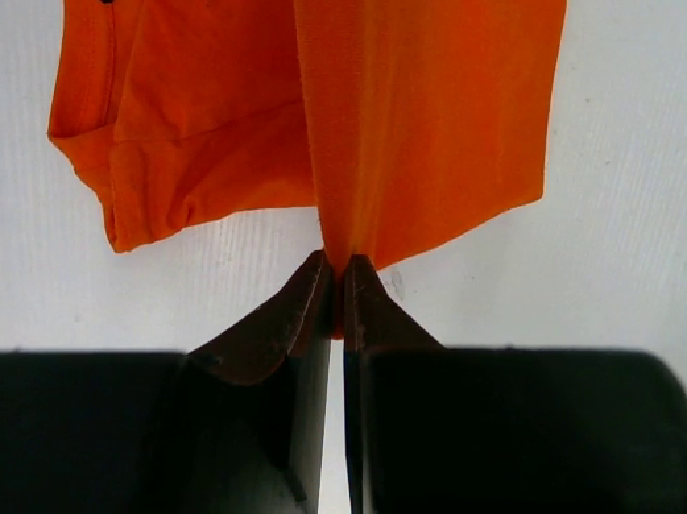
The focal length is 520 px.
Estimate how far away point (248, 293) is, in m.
0.286
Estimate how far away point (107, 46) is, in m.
0.230
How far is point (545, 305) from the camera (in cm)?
31.7
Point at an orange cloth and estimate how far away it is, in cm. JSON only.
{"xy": [336, 46], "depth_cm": 12.6}
